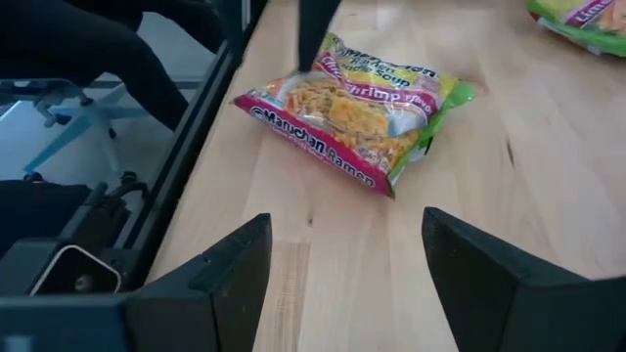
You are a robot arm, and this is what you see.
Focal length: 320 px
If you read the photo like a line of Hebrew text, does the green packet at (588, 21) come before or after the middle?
before
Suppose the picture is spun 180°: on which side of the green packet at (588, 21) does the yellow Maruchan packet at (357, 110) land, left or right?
right
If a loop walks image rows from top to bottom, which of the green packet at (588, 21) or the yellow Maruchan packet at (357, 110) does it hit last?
the yellow Maruchan packet
